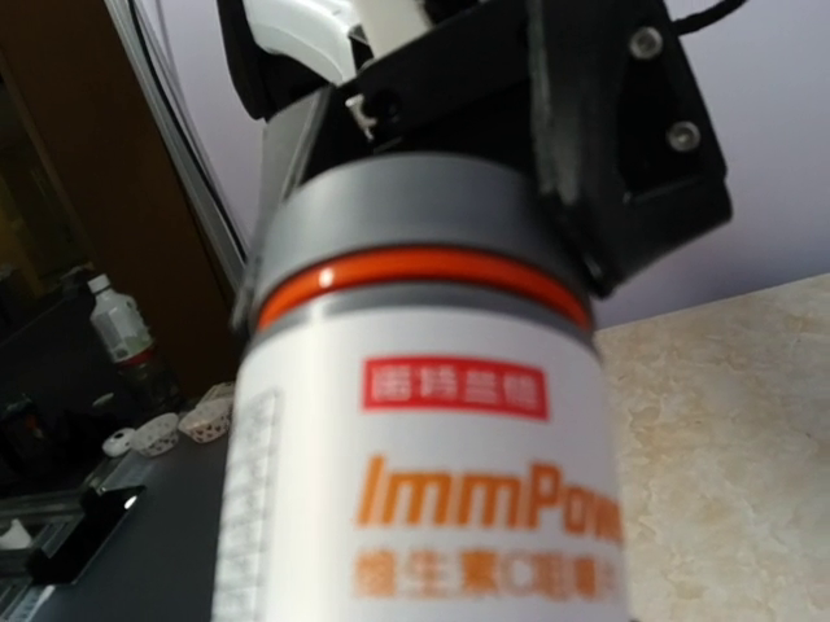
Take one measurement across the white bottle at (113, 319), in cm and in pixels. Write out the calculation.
Physical size ~ 7.3 cm
Endpoints: (94, 329), (136, 308)
Size in the image = sqrt((136 - 94)**2 + (329 - 308)**2) = 47 px
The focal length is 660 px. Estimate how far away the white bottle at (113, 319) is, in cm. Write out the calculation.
Depth = focal length * physical size / size in the image = 660 * 7.3 / 47 = 102.5 cm
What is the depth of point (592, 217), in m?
0.082
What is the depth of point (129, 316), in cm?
96.6
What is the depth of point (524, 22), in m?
0.135
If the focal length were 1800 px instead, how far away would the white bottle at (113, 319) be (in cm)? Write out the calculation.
Depth = focal length * physical size / size in the image = 1800 * 7.3 / 47 = 279.6 cm
